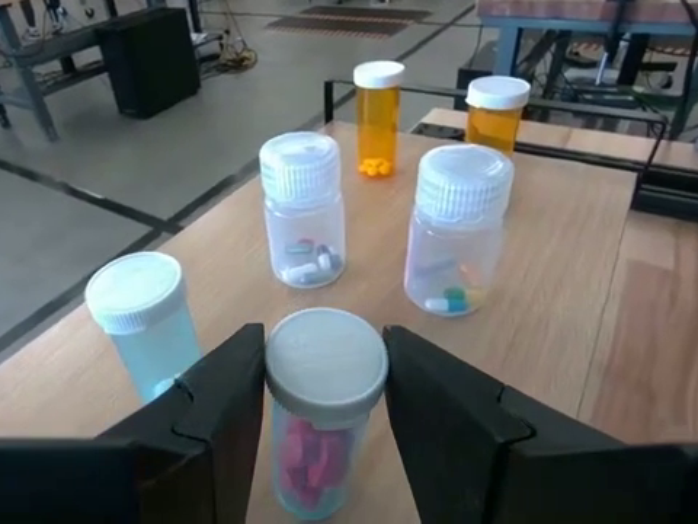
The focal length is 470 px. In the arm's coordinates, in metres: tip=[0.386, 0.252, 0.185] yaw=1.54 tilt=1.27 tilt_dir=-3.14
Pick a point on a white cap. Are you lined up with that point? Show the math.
White cap: at (325, 347)
Where the gripper would land if lowered straight down: (331, 348)
Error right in the picture ≈ -0.002 m
Error up in the picture ≈ -0.005 m
Picture right, in the arm's axes = (cos(yaw), sin(yaw)) = (cos(1.54), sin(1.54)) = (0.031, 1.000)
Picture up, in the arm's axes = (-sin(yaw), cos(yaw)) = (-1.000, 0.031)
Move = error right × picture right + error up × picture up = -0.002 × (0.031, 1.000) + (-0.005) × (-1.000, 0.031) = (0.005, -0.002) m
New position = tip + move = (0.386, 0.252) + (0.005, -0.002) = (0.391, 0.250) m
Length of the move = √(0.005² + (-0.002)²) = 0.005 m
Lined up (within 0.02 m)? 0.005 < 0.02, so yes
